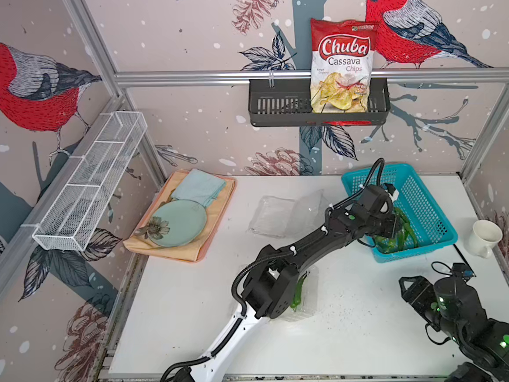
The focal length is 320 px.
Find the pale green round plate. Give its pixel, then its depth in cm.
(186, 220), 108.6 cm
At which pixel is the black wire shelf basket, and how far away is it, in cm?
(271, 105), 94.9 cm
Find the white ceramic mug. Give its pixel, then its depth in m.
(485, 233), 0.964 m
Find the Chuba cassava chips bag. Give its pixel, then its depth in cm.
(341, 80), 87.4 cm
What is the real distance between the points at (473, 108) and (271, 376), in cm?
102.1
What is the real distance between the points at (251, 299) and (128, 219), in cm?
66.0
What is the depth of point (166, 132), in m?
1.113
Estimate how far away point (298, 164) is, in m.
1.230
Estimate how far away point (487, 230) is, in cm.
96.2
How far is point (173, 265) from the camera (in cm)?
100.1
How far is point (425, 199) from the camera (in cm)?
104.1
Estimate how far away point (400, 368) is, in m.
0.803
